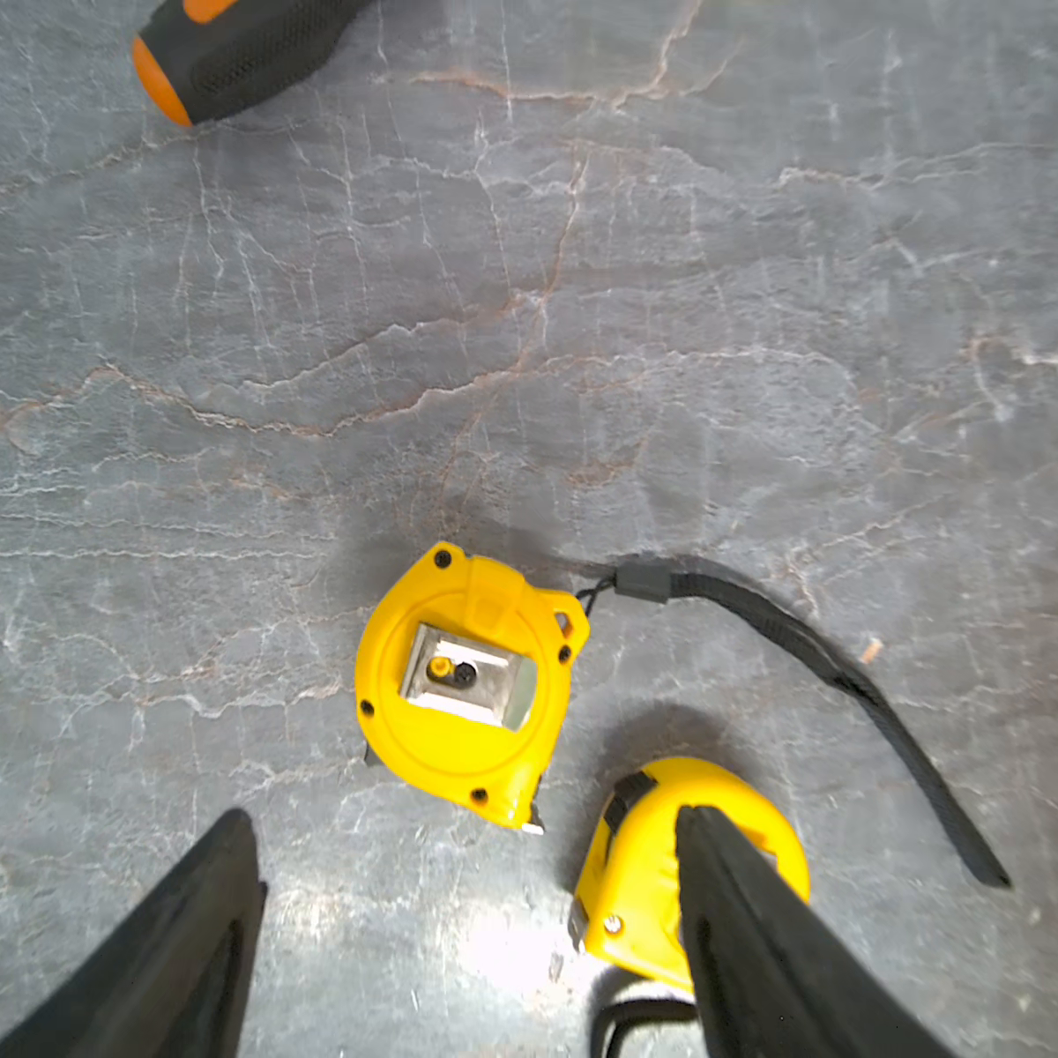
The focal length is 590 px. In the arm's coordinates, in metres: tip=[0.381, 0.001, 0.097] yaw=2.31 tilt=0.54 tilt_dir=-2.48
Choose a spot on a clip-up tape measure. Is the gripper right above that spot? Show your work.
Clip-up tape measure: pixel (465, 681)
Where the gripper would land: (449, 736)
Gap right in the image ≈ 0.004 m
Gap up in the image ≈ 0.012 m
Image right, in the arm's axes = (cos(yaw), sin(yaw)) = (cos(2.31), sin(2.31)) = (-0.674, 0.739)
Image up, in the arm's axes = (-sin(yaw), cos(yaw)) = (-0.739, -0.674)
Move = gap right × image right + gap up × image up = 0.004 × (-0.674, 0.739) + 0.012 × (-0.739, -0.674) = (-0.012, -0.005) m
Goal = tip + move = (0.381, 0.001) + (-0.012, -0.005) = (0.369, -0.004) m
Length of the move = √((-0.012)² + (-0.005)²) = 0.013 m
Lined up (within 0.02 m)? 0.013 < 0.02, so yes
